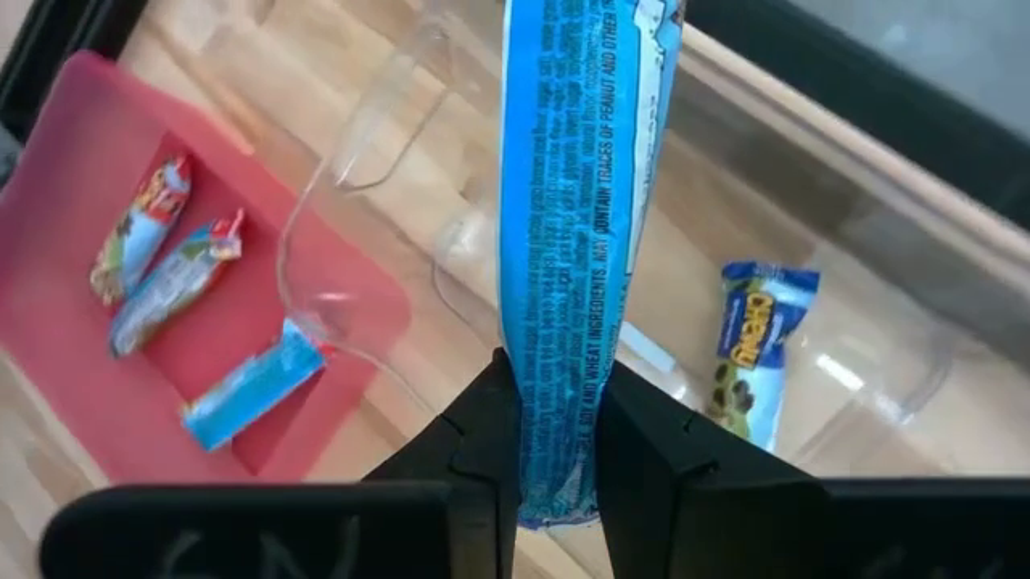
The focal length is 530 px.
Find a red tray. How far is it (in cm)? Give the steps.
Location: (113, 126)
Edge pixels: (59, 417), (267, 173)
Apparent size = sqrt((267 - 59)^2 + (417 - 173)^2) = 321 px
Actual size ≈ 19.1 cm
Distance = focal length * actual size / apparent size = 530 * 19.1 / 321 = 31.5 cm
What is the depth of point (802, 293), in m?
0.218
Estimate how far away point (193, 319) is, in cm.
35.8
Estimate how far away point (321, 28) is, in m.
0.327
